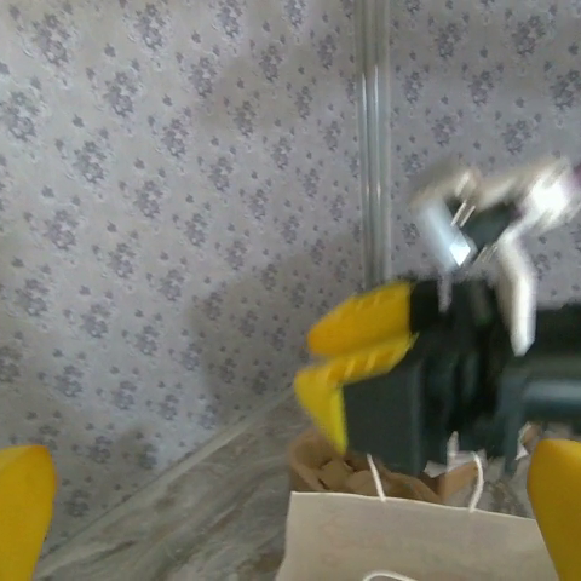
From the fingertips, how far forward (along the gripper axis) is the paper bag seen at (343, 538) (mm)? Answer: The paper bag seen at (343, 538): 213 mm.
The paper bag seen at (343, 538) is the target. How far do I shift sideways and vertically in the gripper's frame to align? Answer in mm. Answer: Shift 51 mm to the right and 303 mm down.
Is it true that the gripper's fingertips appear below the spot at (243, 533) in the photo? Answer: No.
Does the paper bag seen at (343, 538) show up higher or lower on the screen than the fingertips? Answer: In the image, the paper bag seen at (343, 538) appears lower than the fingertips.
